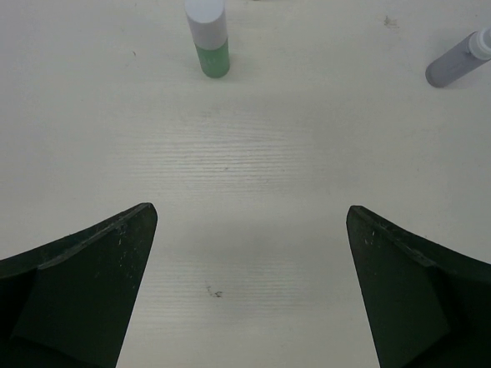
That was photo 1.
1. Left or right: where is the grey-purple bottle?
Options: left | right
right
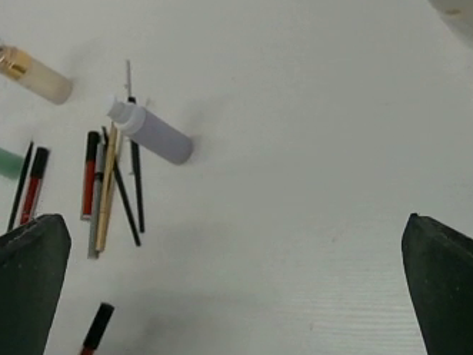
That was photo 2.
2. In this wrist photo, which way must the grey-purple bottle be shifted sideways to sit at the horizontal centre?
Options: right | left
right
